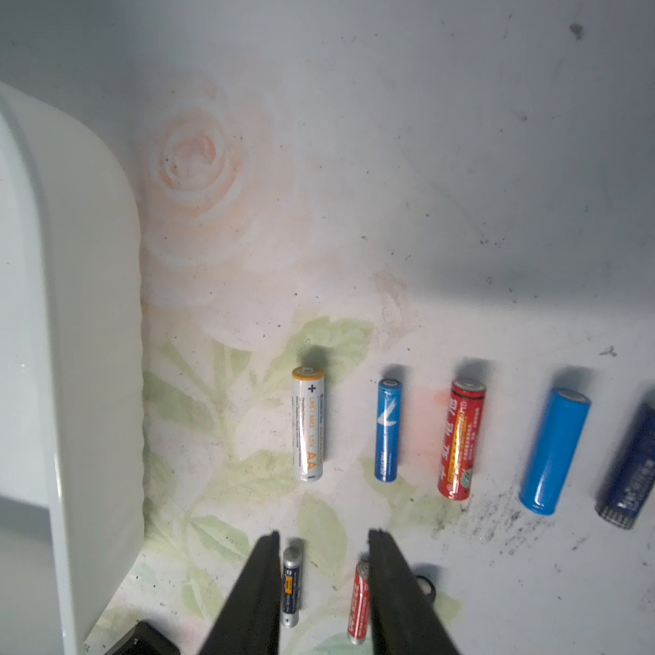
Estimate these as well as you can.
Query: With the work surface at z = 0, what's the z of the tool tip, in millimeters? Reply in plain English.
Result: To bring its tips level with the work surface, the hand must descend 79 millimetres.
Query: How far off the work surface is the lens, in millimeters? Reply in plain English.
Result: The camera is 156 millimetres above the work surface.
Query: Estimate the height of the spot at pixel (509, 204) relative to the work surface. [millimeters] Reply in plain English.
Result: The spot at pixel (509, 204) is 0 millimetres above the work surface.
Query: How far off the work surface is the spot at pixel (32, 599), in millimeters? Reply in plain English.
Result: Relative to the work surface, the height of the spot at pixel (32, 599) is 28 millimetres.
